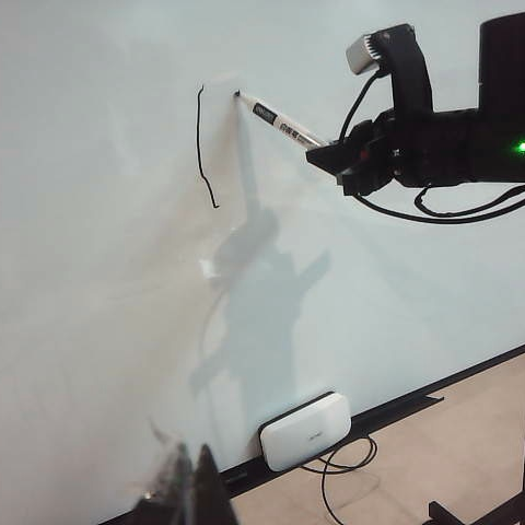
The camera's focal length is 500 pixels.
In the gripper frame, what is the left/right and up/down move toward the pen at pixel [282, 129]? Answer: right 0.049 m, then down 0.045 m
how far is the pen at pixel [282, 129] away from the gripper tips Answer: 0.443 m
